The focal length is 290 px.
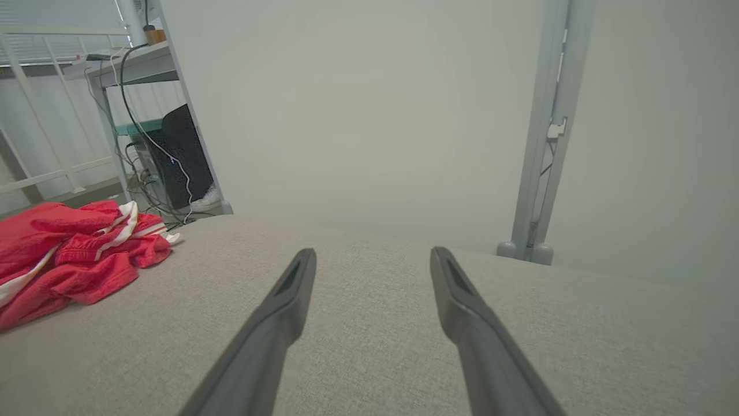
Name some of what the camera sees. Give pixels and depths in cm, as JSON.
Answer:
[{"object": "garment", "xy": [69, 253], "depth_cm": 35.3}]

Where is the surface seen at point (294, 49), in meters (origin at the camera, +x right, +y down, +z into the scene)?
(-0.176, -0.430, 0.666)

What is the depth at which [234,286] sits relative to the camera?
1.134 feet

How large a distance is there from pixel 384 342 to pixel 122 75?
55.55 inches

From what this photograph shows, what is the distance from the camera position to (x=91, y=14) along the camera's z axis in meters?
1.814

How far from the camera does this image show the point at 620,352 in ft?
0.737

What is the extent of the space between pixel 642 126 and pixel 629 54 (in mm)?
117

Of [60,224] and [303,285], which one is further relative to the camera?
[60,224]

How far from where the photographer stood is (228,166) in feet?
3.152

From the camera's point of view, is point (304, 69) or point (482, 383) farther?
point (304, 69)

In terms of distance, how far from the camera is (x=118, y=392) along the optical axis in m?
0.233

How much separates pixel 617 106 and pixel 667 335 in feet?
1.318

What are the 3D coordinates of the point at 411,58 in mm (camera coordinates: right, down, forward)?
(85, -347, 564)

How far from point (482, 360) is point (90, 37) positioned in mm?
2962

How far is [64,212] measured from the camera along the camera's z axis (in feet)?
1.219

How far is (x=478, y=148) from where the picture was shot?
58.4 centimetres

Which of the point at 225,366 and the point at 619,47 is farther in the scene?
the point at 619,47

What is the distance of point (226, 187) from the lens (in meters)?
1.023
